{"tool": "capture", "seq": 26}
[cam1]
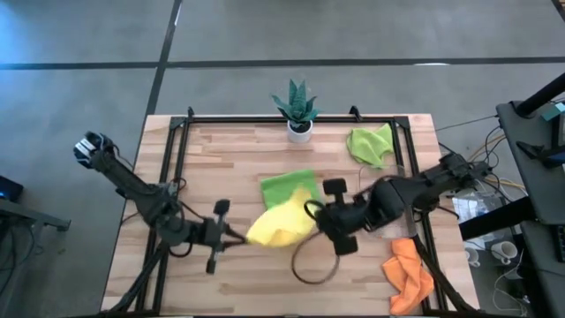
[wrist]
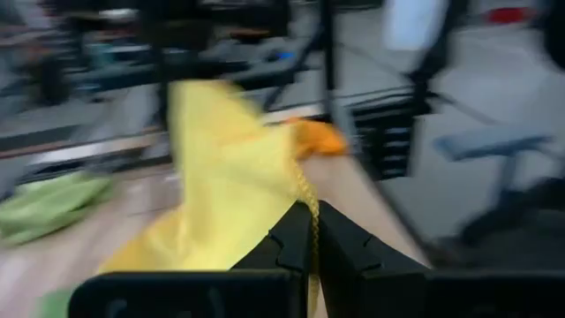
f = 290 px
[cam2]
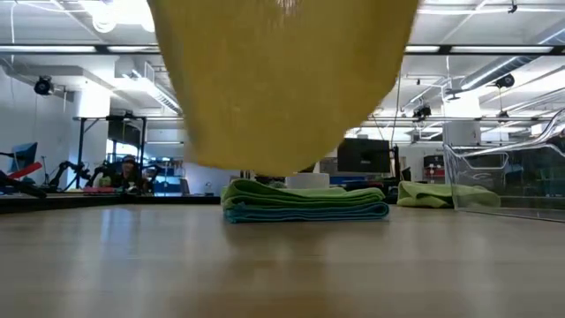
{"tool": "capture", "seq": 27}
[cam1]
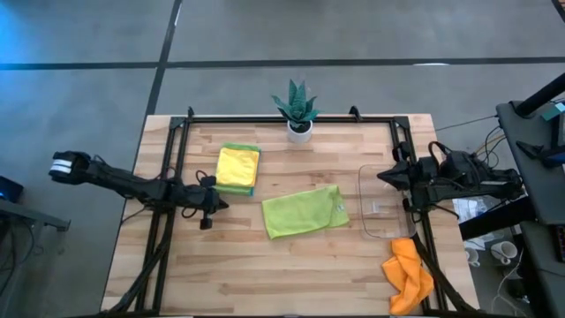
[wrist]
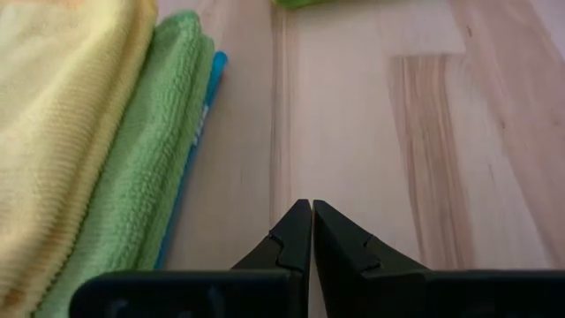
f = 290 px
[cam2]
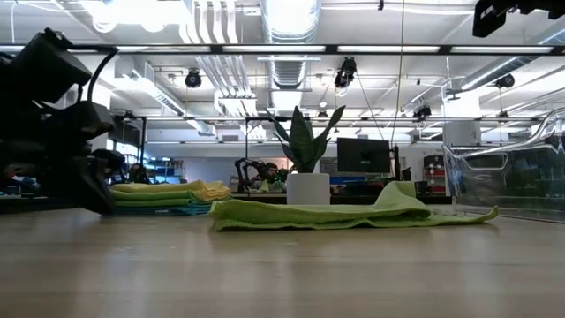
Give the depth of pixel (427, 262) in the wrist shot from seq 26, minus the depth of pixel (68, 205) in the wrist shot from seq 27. 0.300 m
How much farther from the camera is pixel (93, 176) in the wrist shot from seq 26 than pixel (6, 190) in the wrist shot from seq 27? 0.561 m
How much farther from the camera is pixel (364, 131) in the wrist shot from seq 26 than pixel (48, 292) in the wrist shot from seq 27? 0.647 m
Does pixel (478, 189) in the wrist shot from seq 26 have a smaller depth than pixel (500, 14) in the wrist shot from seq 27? no
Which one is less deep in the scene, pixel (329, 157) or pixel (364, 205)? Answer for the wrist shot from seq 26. pixel (364, 205)
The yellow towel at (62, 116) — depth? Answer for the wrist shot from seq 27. 0.079 m
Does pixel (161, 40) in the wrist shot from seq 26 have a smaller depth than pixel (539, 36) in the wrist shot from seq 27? no
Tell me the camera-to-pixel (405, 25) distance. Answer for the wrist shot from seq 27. 0.152 m
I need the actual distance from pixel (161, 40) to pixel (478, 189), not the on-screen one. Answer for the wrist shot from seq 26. 1.877 m
